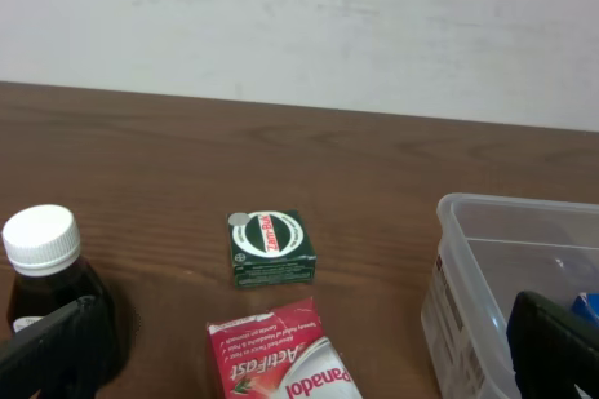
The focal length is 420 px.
**Tallying items from right to left across the image, does the white cap at column 40, row 233 get tallied before the red Panadol packet at column 275, row 354?**
no

**Suppose the red Panadol packet at column 275, row 354 was accidentally set down in the white cap at column 40, row 233's spot. To return it, should it go right or left in this view?**
right

